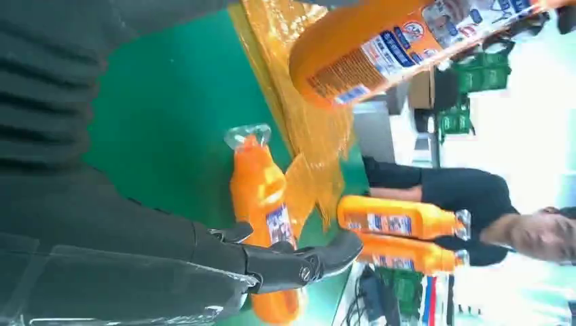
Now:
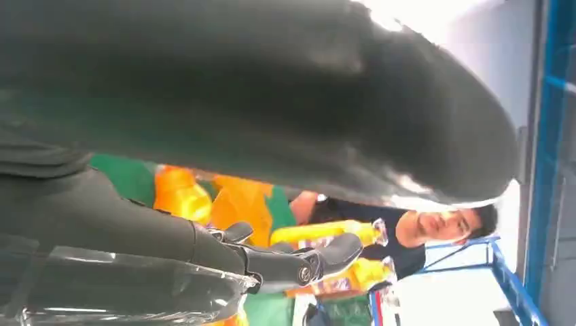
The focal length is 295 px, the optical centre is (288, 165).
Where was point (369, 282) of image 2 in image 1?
[436, 270]
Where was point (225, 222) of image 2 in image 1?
[297, 189]
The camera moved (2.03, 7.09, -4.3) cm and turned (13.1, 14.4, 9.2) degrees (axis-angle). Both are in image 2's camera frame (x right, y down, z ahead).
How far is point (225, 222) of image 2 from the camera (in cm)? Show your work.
Match in image 1: (297, 189)
Lens distortion: small
With the camera's turn undone = (297, 189) rotated by (-13.1, -14.4, -9.2) degrees = (230, 265)
Disparity in y = 265 - 222 = 43 px
Pixels from centre = 265 - 165 = 100 px
Depth = (focal length × move down - pixels from centre × move ahead) / disparity = (295 × 7.09 - 100 × (-4.3)) / 43 = (2091.55 - (-430)) / 43 = 2521.55 / 43 = 58.6 cm
